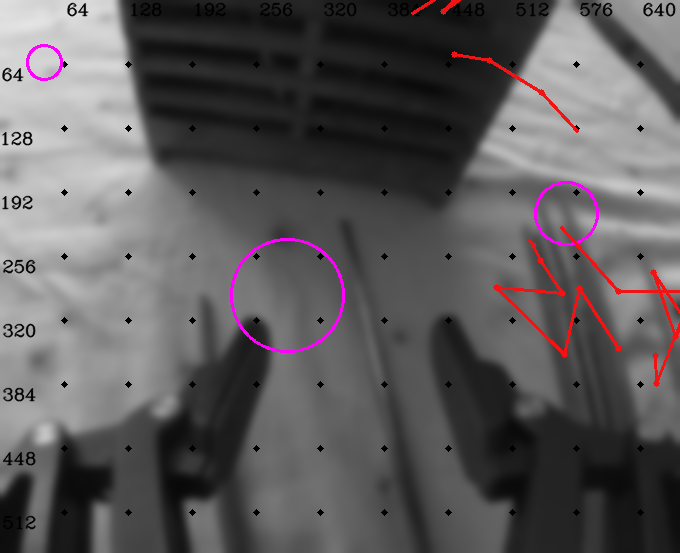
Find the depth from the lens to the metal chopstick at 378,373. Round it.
Maybe 0.15m.

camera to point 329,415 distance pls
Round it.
Close to 0.14m.

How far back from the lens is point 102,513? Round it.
It's roughly 0.11m from the lens.

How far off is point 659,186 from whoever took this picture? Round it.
I'd estimate 0.24m.

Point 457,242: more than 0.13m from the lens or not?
yes

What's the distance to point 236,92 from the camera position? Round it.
It's roughly 0.15m from the lens.

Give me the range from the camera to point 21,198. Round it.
Looks like 0.15m.

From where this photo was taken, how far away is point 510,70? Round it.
Close to 0.13m.

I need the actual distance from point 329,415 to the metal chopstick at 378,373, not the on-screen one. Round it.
Best guess: 0.02m.

